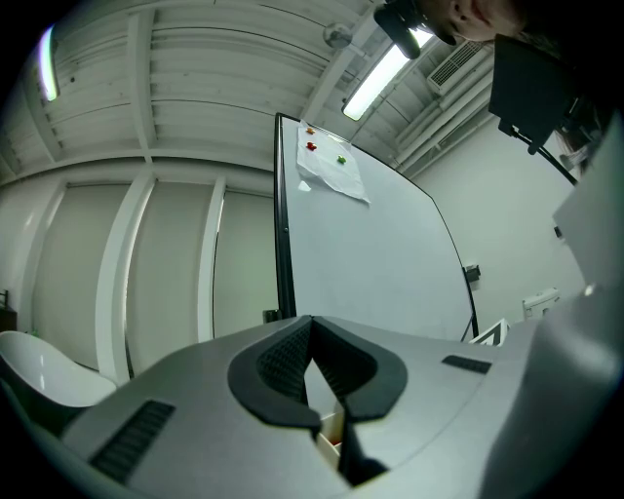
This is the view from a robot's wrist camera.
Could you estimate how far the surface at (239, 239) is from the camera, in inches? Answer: About 59.0 inches
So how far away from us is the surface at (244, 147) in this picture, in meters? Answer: About 1.467 meters
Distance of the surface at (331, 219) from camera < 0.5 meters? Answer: Yes
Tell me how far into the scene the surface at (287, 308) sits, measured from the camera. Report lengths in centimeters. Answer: About 17.9 centimeters
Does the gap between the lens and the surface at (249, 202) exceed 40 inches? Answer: Yes
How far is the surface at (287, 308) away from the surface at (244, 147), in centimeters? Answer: About 197.2 centimeters
